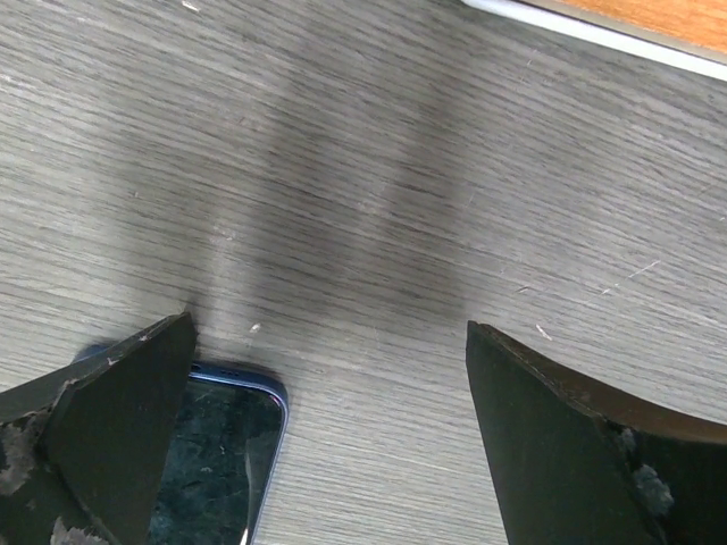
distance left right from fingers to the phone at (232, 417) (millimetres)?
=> Left 31 millimetres.
